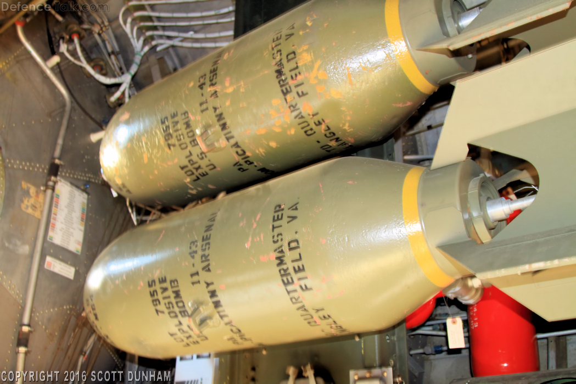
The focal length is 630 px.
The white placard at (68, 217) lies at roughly 1.90 m from the camera.
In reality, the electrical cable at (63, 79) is 0.01 m wide.
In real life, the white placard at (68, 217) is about 0.20 m long.
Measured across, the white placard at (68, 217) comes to 0.10 m.
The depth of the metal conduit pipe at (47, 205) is 1.83 m.
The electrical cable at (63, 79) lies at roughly 2.00 m from the camera.
